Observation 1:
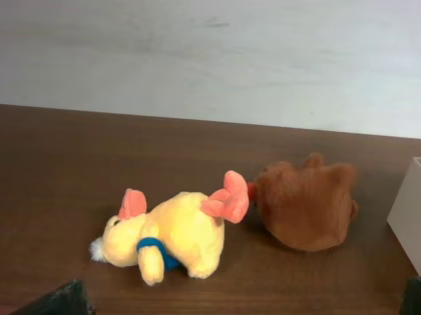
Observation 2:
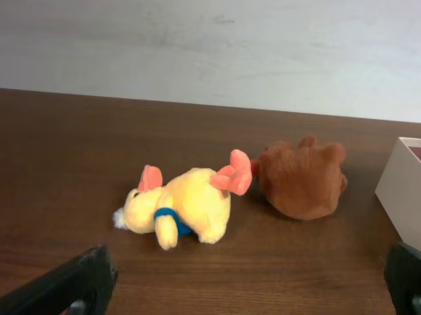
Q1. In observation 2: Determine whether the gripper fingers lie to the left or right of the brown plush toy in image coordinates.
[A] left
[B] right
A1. A

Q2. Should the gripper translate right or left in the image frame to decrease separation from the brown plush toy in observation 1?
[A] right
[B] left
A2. A

